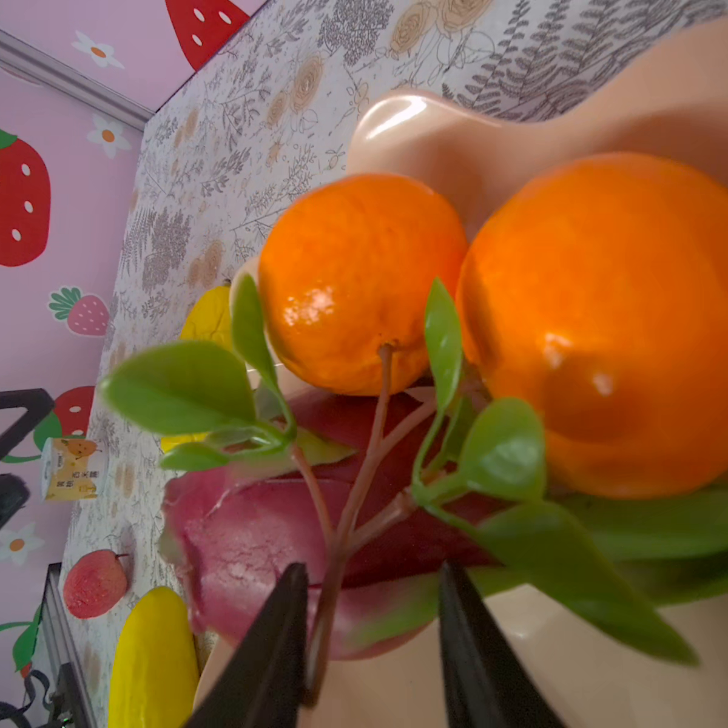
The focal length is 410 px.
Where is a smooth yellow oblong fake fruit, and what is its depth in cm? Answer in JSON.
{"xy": [155, 663], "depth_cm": 27.9}
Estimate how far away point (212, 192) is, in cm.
41.8
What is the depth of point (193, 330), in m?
0.287
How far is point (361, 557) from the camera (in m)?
0.103
